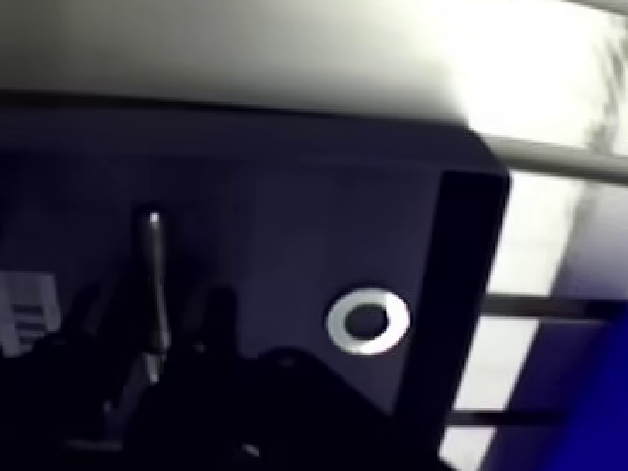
### Estimate how far from the lens the spot at pixel (545, 302) is.
0.208 metres.

### Tell me the distance from the viewpoint to the spot at pixel (395, 11).
0.155 metres.

### Let me know the depth of the spot at pixel (531, 183).
0.180 metres.

### Where along the depth axis is the spot at pixel (99, 282), counting from the camera?
0.172 metres.

### Tell me which of the spot at pixel (347, 12) and the spot at pixel (528, 220) is more distant from the lens.
The spot at pixel (528, 220).

### depth of the spot at pixel (615, 256)
0.194 metres.

### How far do you reckon the spot at pixel (615, 256) is from the spot at pixel (395, 11)?
0.106 metres.

